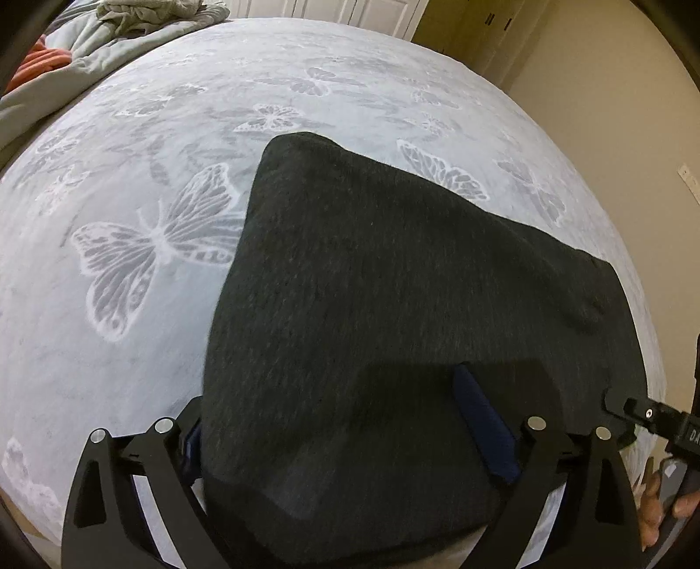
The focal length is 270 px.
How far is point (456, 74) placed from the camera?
23.71 inches

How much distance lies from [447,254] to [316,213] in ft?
0.235

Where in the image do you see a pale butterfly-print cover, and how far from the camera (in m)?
(131,328), 0.101 m

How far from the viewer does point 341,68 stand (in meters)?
0.347

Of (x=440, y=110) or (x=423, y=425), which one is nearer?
(x=423, y=425)

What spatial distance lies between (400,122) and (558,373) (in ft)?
0.949

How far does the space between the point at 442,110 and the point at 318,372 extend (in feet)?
1.388

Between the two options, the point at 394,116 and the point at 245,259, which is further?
the point at 394,116

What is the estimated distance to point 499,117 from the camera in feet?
1.426

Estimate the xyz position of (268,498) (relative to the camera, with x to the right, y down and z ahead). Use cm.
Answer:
(-2.8, 6.9, 6.9)

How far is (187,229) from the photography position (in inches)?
5.28

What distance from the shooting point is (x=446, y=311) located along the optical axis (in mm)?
125

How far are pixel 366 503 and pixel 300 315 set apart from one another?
0.249ft

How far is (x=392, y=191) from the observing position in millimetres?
146

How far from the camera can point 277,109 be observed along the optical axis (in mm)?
221

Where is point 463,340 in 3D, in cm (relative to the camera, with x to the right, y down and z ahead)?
(5.3, 2.1, 12.1)

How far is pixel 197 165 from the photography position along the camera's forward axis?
0.523 feet

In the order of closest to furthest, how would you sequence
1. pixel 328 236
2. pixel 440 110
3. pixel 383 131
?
1. pixel 328 236
2. pixel 383 131
3. pixel 440 110
